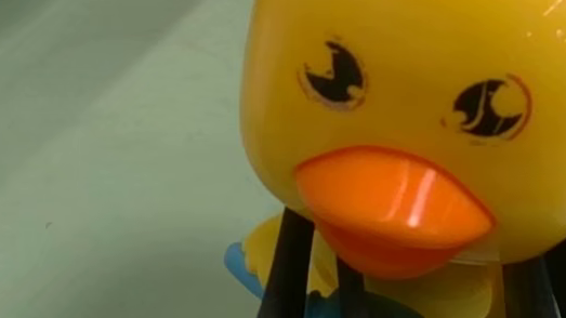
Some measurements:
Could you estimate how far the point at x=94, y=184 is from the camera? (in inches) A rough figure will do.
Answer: Close to 7 inches.
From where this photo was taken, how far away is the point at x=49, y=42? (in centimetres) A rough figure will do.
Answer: The point at x=49, y=42 sits about 22 centimetres away.
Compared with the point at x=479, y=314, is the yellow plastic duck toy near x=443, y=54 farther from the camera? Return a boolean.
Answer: False
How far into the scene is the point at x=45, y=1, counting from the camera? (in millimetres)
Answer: Looks like 224 millimetres.
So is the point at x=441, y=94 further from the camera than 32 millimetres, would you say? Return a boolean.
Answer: True
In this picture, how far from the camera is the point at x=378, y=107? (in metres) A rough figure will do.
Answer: I'd say 0.07 metres.
